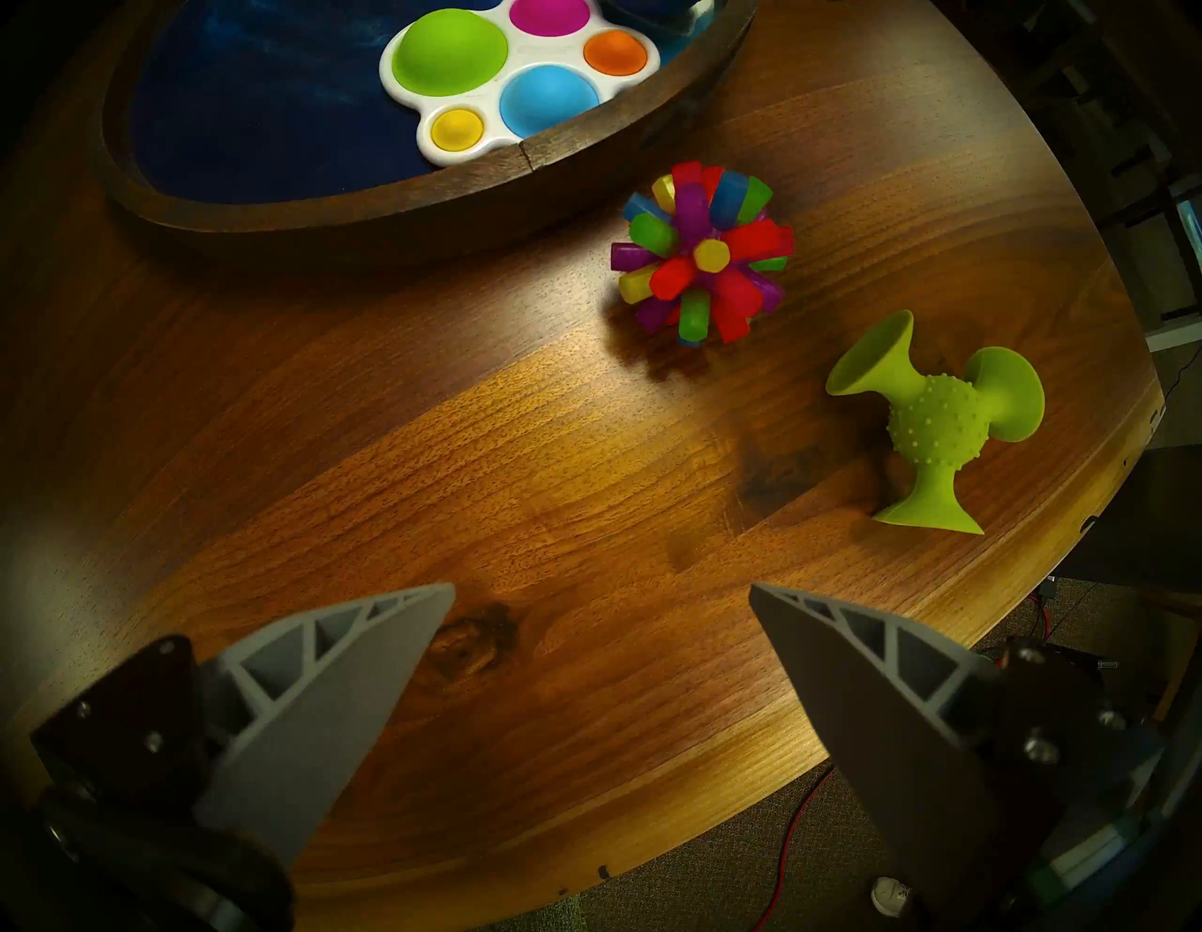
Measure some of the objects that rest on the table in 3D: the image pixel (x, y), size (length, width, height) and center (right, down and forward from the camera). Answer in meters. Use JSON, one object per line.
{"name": "multicolored spiky ball", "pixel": [697, 253], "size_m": [0.068, 0.067, 0.068], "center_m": [0.040, -0.084, 0.188]}
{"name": "green suction cup toy", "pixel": [939, 424], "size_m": [0.109, 0.093, 0.045], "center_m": [0.161, -0.017, 0.208]}

